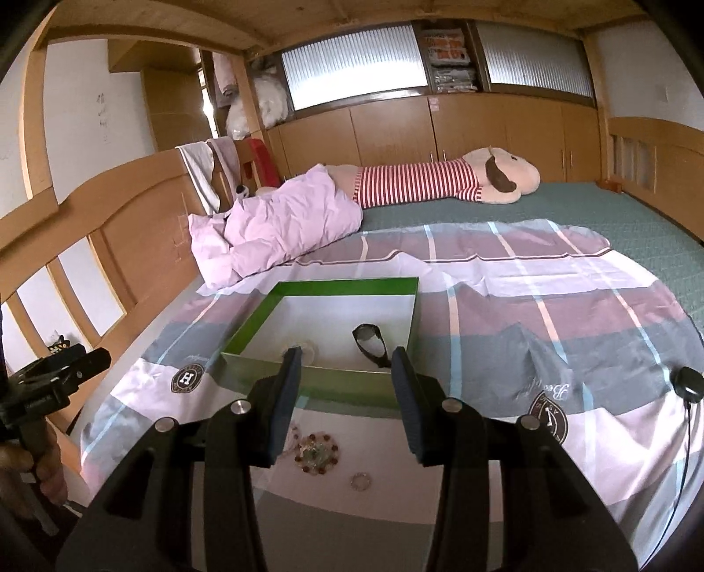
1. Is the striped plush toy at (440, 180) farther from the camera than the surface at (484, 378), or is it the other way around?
The striped plush toy at (440, 180)
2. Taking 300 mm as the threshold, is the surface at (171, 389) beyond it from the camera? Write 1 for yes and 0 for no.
1
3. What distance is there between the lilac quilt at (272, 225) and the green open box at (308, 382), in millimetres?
554 mm
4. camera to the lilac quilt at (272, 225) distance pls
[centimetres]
76.8 cm
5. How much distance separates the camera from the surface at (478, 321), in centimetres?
40.8 cm
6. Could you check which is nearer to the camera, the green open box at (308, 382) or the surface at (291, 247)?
The green open box at (308, 382)
